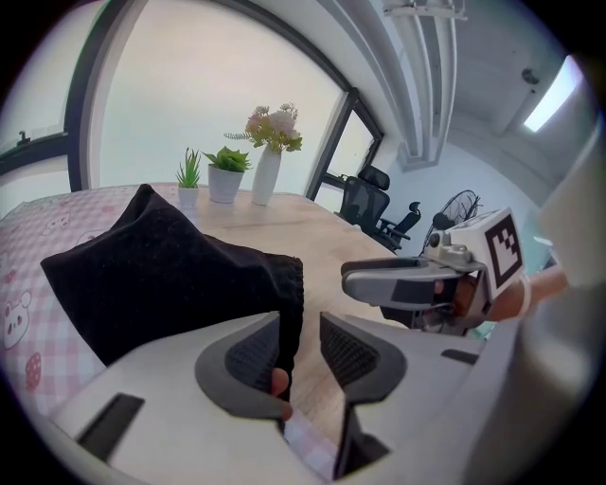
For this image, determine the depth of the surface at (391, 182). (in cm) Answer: 233.6 centimetres
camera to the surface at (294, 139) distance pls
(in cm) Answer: 37.0 centimetres
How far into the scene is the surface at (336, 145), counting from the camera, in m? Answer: 1.179 metres
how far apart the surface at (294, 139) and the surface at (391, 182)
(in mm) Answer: 2730 millimetres
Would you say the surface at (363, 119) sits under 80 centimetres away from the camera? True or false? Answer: false
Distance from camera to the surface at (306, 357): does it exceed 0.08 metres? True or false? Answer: true
